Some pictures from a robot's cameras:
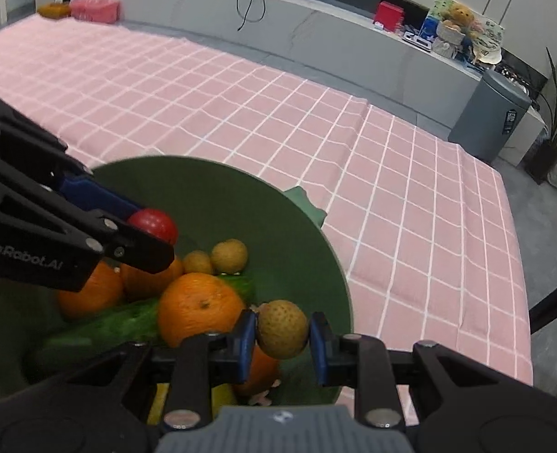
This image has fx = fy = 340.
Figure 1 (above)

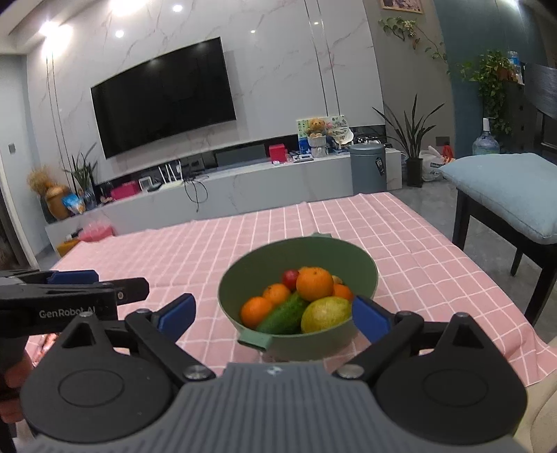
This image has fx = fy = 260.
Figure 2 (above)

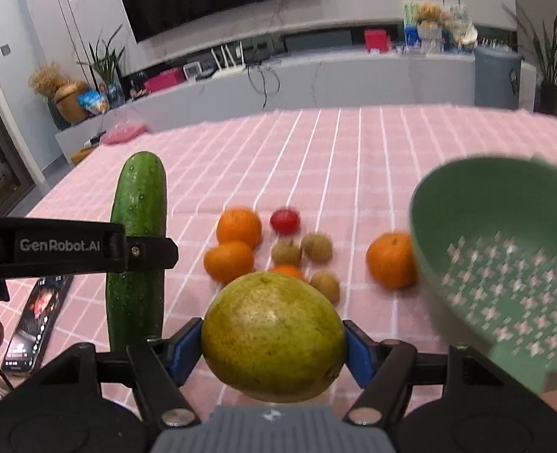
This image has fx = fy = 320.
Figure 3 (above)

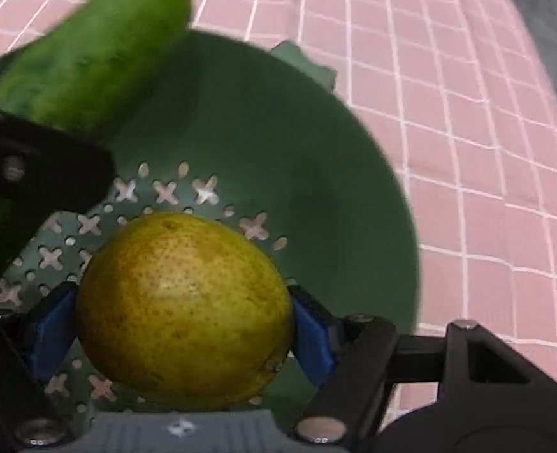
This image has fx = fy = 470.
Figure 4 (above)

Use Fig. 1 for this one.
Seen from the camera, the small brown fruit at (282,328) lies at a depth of 14.3 cm.
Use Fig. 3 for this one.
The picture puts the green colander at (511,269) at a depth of 22.2 cm.
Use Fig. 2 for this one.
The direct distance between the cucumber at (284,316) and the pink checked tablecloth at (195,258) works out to 33.9 cm.
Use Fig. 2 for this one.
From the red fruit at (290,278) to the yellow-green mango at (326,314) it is 10.5 cm.
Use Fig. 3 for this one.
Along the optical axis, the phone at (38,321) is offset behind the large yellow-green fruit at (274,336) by 18.4 cm.
